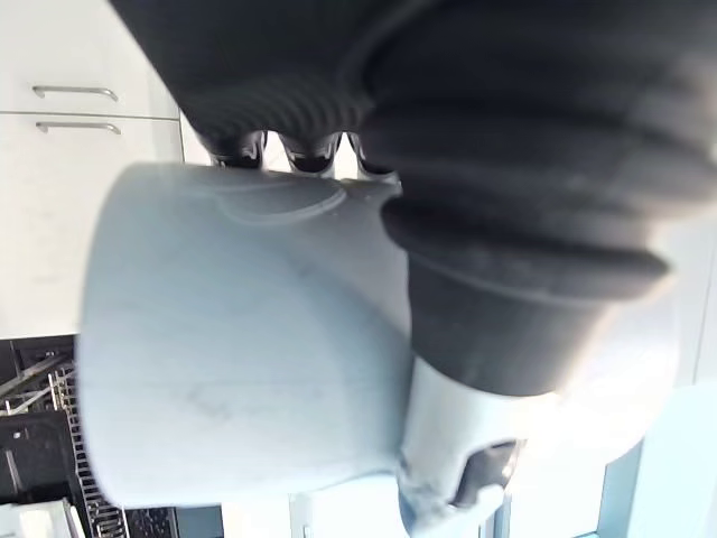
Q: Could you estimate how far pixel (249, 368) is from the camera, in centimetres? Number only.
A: 7.9
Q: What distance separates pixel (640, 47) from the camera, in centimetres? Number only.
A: 4.0
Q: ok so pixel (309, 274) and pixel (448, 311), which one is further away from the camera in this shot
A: pixel (309, 274)
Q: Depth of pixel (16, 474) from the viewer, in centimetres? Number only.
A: 42.3
